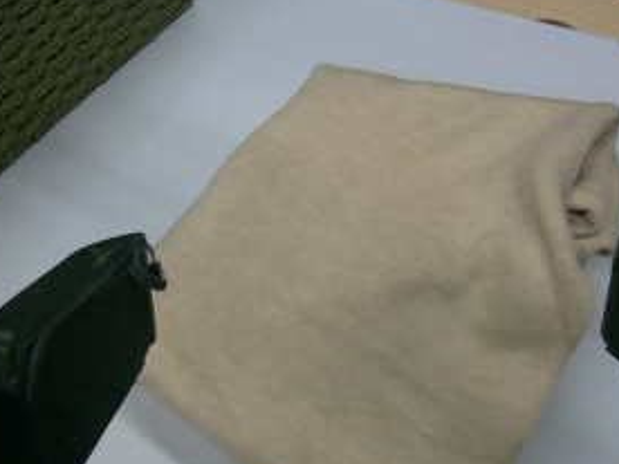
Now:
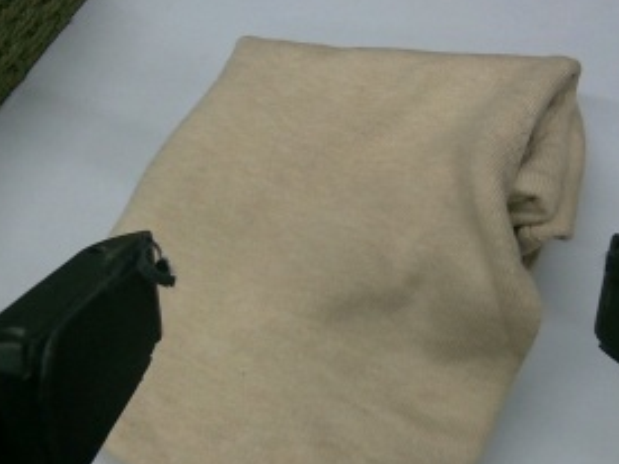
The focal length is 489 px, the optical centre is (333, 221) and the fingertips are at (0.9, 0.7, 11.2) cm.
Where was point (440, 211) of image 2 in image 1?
[500, 216]
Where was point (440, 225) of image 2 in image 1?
[500, 227]
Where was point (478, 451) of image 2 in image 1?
[530, 432]
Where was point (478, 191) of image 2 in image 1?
[541, 196]
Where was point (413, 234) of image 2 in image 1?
[475, 233]
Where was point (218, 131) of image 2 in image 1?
[297, 134]
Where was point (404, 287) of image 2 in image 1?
[464, 277]
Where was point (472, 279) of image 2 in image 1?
[530, 271]
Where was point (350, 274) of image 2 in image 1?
[416, 262]
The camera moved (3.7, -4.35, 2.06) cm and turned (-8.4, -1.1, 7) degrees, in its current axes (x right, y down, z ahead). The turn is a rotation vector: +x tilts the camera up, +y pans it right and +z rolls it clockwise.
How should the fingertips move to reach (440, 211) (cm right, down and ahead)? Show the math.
In image 1: (500, 216)
Lens distortion: small
Without the rotation = (500, 216) rotated by (8.4, 1.1, -7) degrees = (507, 122)
Shift in y = 122 - 211 = -89 px
Pixels from centre = 122 - 221 = -99 px
Depth = (focal length * move down - pixels from centre * move ahead) / shift = (489 * (-4.35) - (-99) * 2.06) / (-89) = (-2127.15 - (-203.94)) / (-89) = -1923.21 / (-89) = 21.6 cm
Right of the camera = (x - centre x) * depth / focal length = (440 - 333) * 21.6 / 489 = 4.7 cm
Down from the camera = (y - centre y) * depth / focal length = (211 - 221) * 21.6 / 489 = -0.4 cm
Offset = (right, down, depth) - fingertips = (4.7, -0.4, 21.6) - (0.9, 0.7, 11.2) = (3.8, -1.1, 10.4) cm
Between the fingers? no
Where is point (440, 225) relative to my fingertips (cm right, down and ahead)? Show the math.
In image 1: (500, 227)
Lens distortion: small
Without the rotation = (500, 227) rotated by (8.4, 1.1, -7) degrees = (508, 133)
Shift in y = 133 - 225 = -92 px
Pixels from centre = 133 - 221 = -88 px
Depth = (focal length * move down - pixels from centre * move ahead) / shift = (489 * (-4.35) - (-88) * 2.06) / (-92) = (-2127.15 - (-181.28)) / (-92) = -1945.87 / (-92) = 21.2 cm
Right of the camera = (x - centre x) * depth / focal length = (440 - 333) * 21.2 / 489 = 4.6 cm
Down from the camera = (y - centre y) * depth / focal length = (225 - 221) * 21.2 / 489 = 0.2 cm
Offset = (right, down, depth) - fingertips = (4.6, 0.2, 21.2) - (0.9, 0.7, 11.2) = (3.7, -0.5, 10.0) cm
Between the fingers? no
